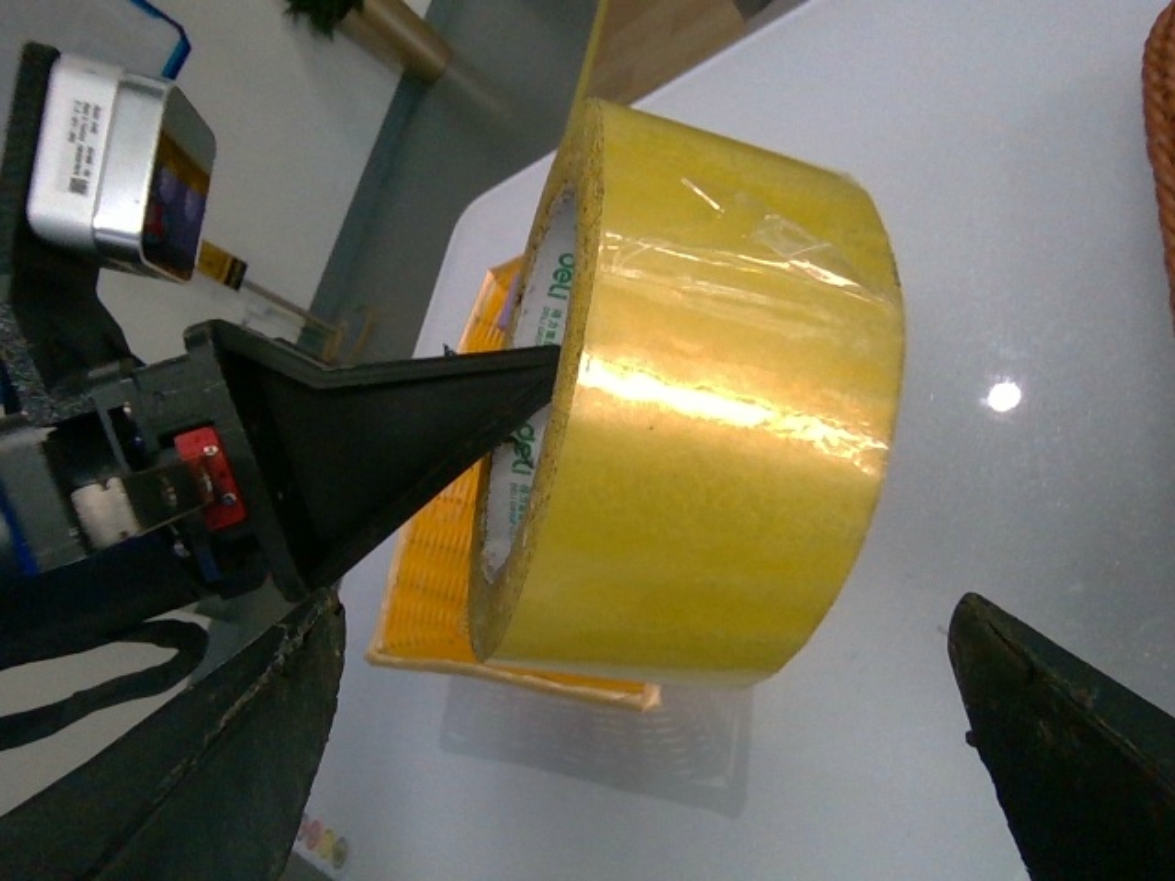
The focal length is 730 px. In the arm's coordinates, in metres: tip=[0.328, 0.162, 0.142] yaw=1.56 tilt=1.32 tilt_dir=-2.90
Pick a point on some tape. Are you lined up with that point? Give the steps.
Tape: pixel (671, 524)
Going straight down, the gripper lands at: (645, 612)
Gap right in the picture ≈ 0.012 m
Gap up in the picture ≈ 0.005 m
Picture right, in the arm's axes = (cos(yaw), sin(yaw)) = (cos(1.56), sin(1.56)) = (0.011, 1.000)
Picture up, in the arm's axes = (-sin(yaw), cos(yaw)) = (-1.000, 0.011)
Move = gap right * picture right + gap up * picture up = 0.012 * (0.011, 1.000) + 0.005 * (-1.000, 0.011) = (-0.005, 0.012) m
Target = tip + move = (0.328, 0.162) + (-0.005, 0.012) = (0.323, 0.174) m
Length of the move = sqrt((-0.005)^2 + 0.012^2) = 0.013 m
Lined up (within 0.02 m)? 0.013 < 0.02, so yes
